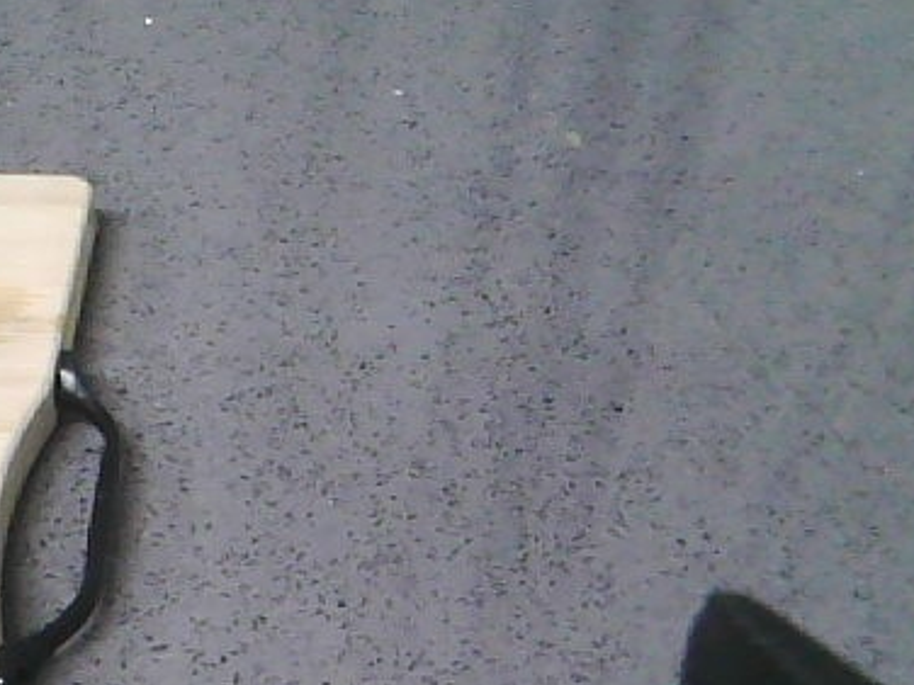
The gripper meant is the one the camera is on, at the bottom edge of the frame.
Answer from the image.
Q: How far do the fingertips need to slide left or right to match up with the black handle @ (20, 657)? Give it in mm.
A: left by 65mm
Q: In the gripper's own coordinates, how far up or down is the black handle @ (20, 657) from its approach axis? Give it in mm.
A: down by 91mm
